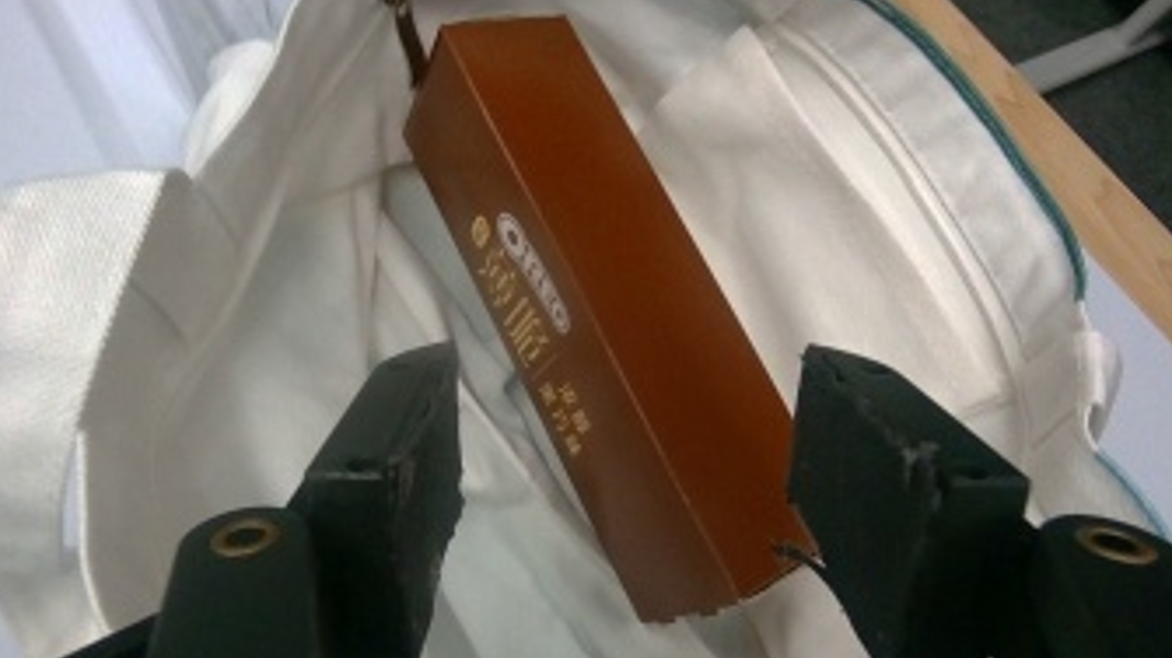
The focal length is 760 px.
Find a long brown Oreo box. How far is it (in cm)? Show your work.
Pixel: (659, 400)
Edge pixels: (467, 21), (753, 594)
Span in the image = √((753 − 467)² + (594 − 21)²) = 640 px
Physical span ≈ 18.5 cm
Distance from the camera = focal length × physical span / span in the image = 760 × 18.5 / 640 = 22.0 cm
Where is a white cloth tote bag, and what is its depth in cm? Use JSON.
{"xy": [180, 309], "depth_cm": 15.9}
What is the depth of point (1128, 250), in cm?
39.6
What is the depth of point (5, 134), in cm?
28.7
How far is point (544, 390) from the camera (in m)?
0.241
